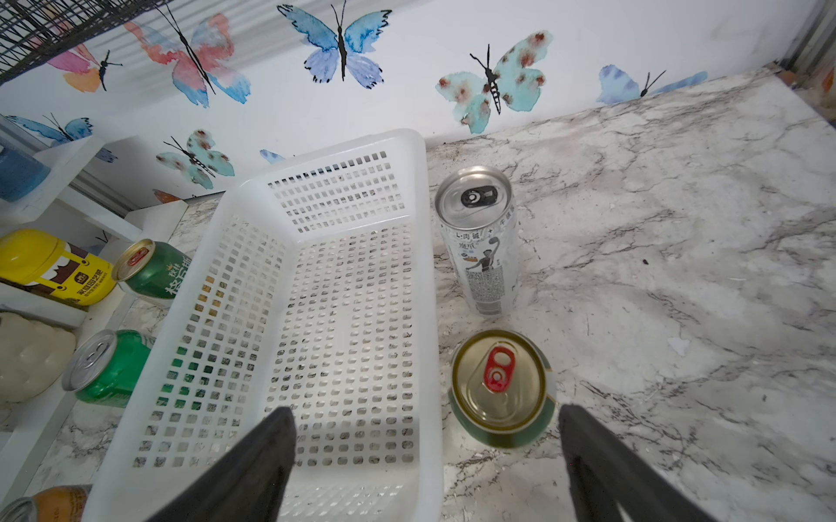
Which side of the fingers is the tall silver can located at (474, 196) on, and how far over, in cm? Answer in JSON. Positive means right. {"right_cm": 4}
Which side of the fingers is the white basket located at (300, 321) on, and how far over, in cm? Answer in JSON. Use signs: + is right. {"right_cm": -15}
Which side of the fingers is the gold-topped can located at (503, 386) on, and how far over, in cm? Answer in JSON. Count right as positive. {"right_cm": 5}
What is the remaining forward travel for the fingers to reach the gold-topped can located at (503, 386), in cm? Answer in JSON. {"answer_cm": 6}
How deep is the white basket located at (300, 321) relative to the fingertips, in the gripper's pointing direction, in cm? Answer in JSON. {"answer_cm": 23}
